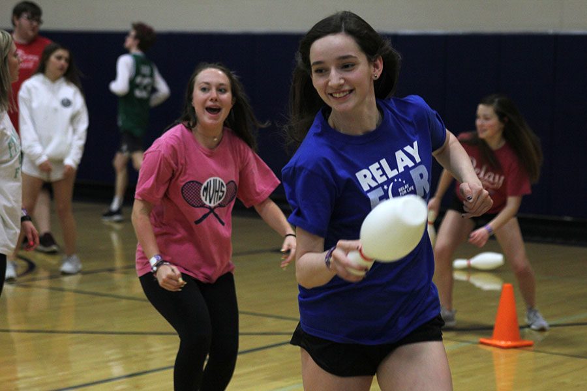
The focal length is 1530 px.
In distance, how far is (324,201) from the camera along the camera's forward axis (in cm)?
470

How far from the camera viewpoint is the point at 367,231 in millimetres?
3980

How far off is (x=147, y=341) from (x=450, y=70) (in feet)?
28.1

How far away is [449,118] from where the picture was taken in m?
17.9

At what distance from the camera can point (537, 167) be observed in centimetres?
1051

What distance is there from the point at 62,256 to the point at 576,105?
578cm

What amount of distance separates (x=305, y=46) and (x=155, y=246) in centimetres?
213

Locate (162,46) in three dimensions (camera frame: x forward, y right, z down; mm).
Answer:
(21465, -1849, -2097)

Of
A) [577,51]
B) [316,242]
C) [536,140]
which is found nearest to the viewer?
[316,242]

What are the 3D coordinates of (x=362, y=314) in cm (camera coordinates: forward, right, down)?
(497, 23, 39)

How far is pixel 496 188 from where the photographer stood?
1062cm

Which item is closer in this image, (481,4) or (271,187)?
(271,187)

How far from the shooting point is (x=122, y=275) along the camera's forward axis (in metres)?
13.8

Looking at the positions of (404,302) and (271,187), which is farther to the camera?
(271,187)

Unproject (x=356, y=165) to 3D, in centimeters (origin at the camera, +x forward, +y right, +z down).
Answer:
(481, 20, -10)

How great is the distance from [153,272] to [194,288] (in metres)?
0.28

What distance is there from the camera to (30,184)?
13.6 meters

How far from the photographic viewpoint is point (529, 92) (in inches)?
672

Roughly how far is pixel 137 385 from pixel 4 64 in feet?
7.45

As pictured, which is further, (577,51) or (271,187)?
(577,51)

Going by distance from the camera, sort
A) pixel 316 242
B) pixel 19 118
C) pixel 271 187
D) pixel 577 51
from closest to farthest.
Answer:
pixel 316 242 → pixel 271 187 → pixel 19 118 → pixel 577 51

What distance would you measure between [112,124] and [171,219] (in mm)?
15413

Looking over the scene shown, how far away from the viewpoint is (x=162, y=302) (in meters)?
6.92
